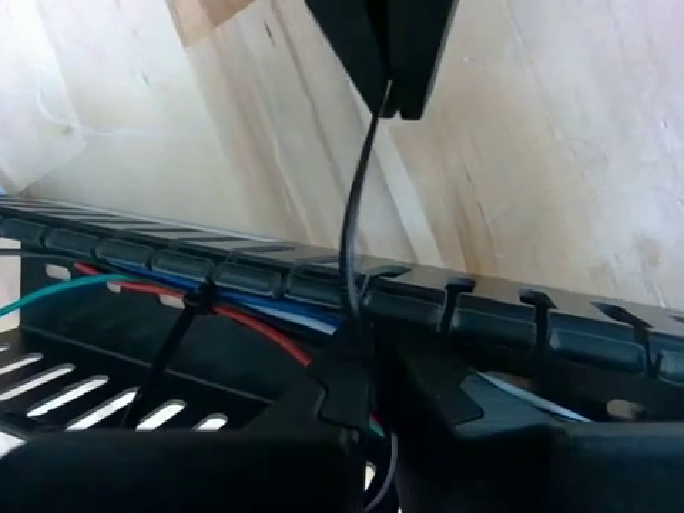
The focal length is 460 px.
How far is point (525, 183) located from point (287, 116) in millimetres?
60

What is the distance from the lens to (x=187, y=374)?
0.136 metres

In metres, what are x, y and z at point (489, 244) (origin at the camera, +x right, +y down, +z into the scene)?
(0.034, -0.003, 0.106)

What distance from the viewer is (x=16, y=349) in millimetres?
143

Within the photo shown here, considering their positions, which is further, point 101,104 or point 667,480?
point 101,104

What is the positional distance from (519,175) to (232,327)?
85 millimetres

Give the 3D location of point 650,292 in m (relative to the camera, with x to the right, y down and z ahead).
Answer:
(0.065, 0.008, 0.097)

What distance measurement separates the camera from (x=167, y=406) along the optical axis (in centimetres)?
12.7

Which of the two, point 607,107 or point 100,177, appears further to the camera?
point 100,177

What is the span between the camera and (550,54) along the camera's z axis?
3.88 inches

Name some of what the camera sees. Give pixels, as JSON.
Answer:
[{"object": "thin dark ziptie", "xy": [352, 214]}]

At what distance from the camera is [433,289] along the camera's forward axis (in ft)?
0.285

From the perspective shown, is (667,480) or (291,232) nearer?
(667,480)

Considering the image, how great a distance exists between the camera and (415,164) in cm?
11.0

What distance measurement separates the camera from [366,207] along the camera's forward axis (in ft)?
0.375

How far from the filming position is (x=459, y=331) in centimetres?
8.1

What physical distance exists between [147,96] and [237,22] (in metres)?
0.035
